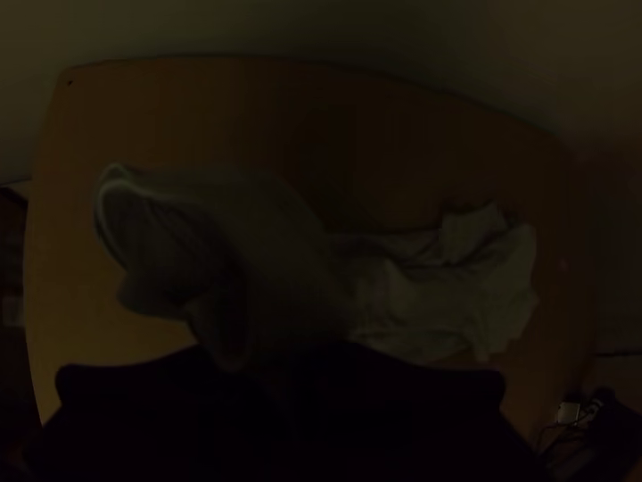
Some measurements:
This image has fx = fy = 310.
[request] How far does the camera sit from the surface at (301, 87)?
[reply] 382 mm
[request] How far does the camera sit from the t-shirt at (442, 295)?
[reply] 372 mm
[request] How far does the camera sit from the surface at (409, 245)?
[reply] 373 mm
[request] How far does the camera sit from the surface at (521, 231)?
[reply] 425 mm
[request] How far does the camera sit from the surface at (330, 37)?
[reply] 372 mm
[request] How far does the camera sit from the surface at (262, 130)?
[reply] 346 mm
